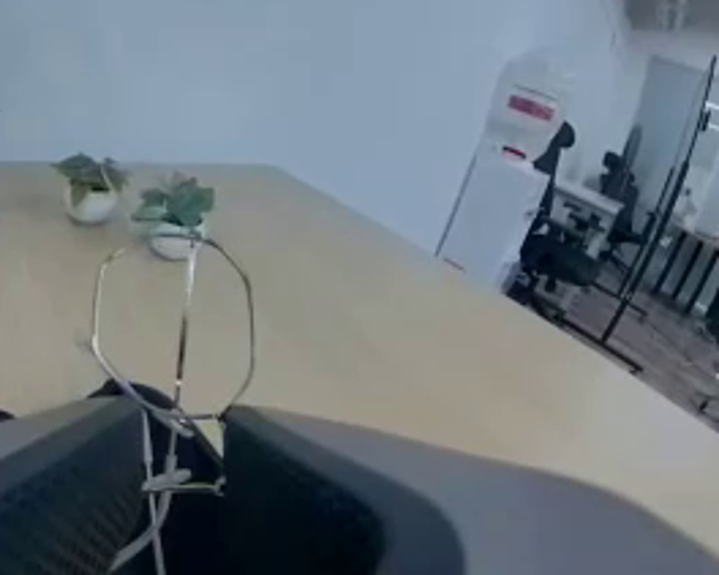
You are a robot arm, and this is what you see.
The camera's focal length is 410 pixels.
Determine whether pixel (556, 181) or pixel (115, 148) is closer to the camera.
Pixel (115, 148).
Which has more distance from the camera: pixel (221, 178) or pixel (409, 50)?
Pixel (409, 50).
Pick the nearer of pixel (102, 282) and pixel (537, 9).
Pixel (102, 282).
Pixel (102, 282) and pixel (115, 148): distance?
44.0 cm.
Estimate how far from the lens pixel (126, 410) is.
9.3 cm.
